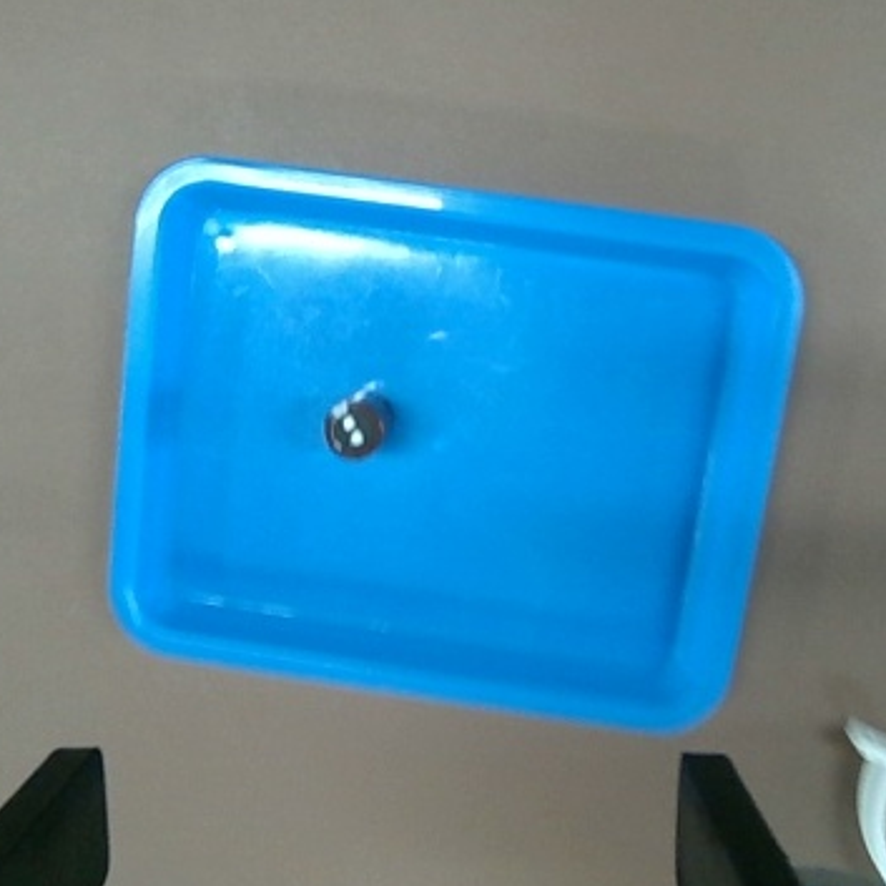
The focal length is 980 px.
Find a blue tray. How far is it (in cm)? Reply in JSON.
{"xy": [540, 548], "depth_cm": 53.3}
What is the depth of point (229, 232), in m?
0.51
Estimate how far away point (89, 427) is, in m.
0.54
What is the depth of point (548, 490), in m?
0.53
